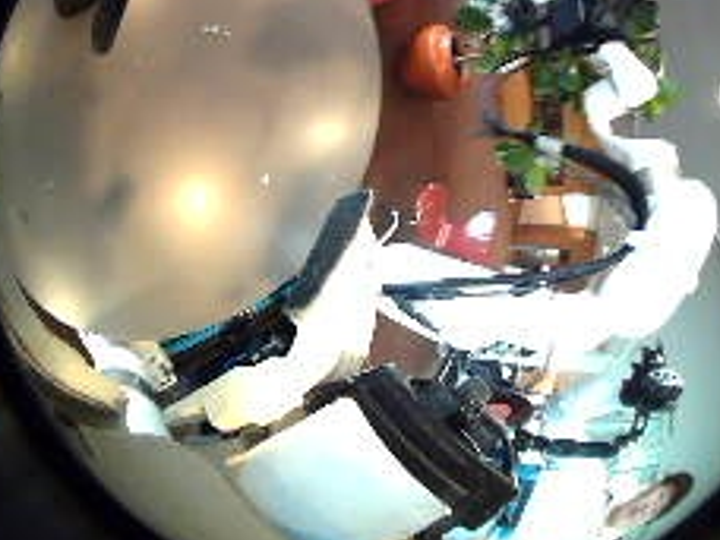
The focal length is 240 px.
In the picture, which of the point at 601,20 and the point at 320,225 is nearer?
the point at 601,20

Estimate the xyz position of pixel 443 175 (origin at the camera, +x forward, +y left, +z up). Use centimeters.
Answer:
(238.2, -91.6, 100.9)

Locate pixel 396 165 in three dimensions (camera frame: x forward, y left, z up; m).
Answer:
(1.758, -0.274, 0.810)

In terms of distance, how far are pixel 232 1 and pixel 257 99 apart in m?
0.178

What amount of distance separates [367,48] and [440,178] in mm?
2169

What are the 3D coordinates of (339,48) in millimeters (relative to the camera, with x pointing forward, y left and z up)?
(359, 69, 444)

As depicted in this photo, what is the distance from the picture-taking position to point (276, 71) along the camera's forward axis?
11.86 inches

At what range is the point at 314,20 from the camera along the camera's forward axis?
296mm

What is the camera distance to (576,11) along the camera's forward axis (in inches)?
2.26

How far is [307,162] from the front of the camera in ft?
1.328

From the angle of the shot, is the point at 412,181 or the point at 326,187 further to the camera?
the point at 412,181

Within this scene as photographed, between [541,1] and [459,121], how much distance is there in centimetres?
314.6

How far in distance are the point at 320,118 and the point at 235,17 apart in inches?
9.46

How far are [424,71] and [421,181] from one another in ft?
3.330

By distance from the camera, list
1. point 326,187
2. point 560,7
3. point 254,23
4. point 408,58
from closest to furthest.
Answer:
point 560,7
point 254,23
point 326,187
point 408,58

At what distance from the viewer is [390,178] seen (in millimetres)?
1743

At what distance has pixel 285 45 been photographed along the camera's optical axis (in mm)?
290

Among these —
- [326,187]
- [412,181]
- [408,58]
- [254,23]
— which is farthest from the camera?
[412,181]

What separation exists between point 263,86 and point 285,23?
0.451 feet

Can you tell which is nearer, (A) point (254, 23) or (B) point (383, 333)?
(A) point (254, 23)

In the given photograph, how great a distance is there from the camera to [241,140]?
31.3cm

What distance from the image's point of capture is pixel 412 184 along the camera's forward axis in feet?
6.486

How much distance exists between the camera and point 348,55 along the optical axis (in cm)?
37.9
